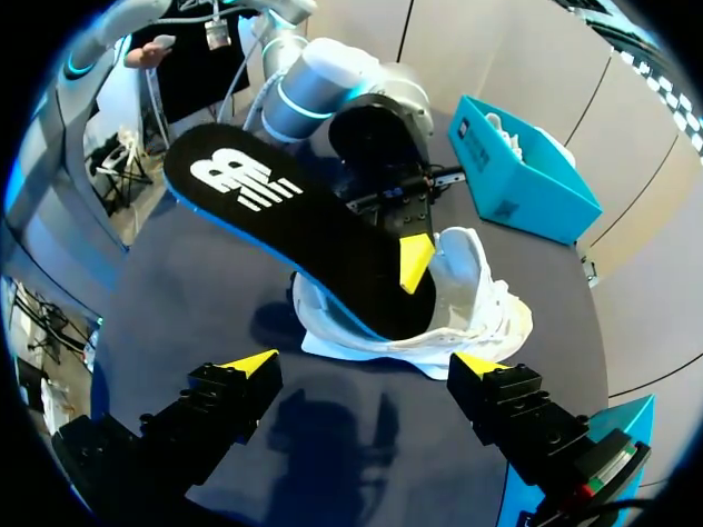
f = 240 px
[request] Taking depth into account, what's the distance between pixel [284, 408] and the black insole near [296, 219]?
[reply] 20.8 centimetres
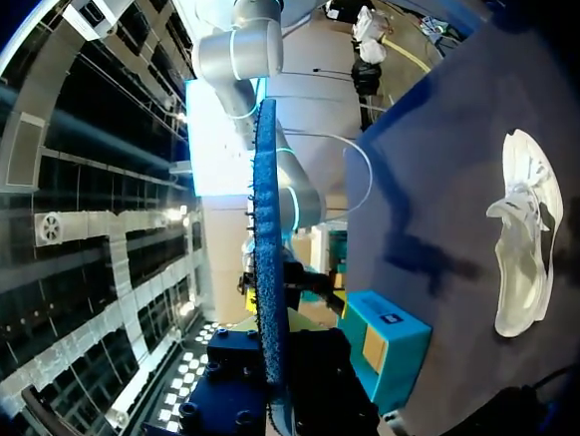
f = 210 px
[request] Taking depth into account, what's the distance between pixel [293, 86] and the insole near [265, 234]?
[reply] 250.1 centimetres
